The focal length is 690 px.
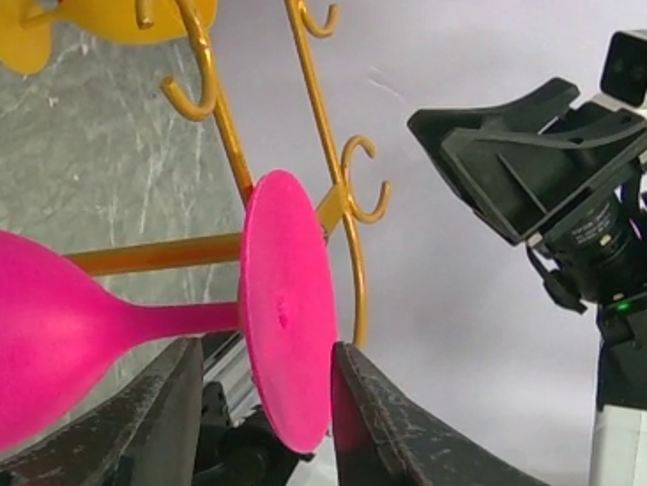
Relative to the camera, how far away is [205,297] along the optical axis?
30.30 inches

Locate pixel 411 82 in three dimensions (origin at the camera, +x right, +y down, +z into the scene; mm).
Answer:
(95, -177, 778)

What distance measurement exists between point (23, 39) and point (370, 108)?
1.281 feet

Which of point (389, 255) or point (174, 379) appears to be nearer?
point (174, 379)

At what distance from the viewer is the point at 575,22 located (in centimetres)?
70.9

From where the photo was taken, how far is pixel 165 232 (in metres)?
0.709

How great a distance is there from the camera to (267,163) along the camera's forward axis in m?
0.863

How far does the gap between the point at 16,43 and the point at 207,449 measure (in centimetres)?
39.4

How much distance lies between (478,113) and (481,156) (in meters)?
0.045

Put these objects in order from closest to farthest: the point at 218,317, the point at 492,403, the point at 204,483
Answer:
the point at 218,317, the point at 204,483, the point at 492,403

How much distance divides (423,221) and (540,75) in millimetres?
205

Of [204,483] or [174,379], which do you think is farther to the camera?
[204,483]

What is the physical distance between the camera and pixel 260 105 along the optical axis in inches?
33.04

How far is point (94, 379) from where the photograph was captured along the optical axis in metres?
0.199

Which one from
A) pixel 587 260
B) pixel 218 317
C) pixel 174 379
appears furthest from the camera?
pixel 587 260

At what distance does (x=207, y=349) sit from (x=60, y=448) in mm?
698

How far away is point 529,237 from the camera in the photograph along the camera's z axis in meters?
0.430

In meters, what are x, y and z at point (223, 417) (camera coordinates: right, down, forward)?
(-0.111, 0.195, 0.757)

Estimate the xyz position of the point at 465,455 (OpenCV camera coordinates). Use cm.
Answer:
(1.7, 2.6, 8.5)

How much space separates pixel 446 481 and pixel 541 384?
835 millimetres

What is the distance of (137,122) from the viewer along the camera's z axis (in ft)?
2.237

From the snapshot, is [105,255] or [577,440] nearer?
[105,255]

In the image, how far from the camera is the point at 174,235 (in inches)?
28.54
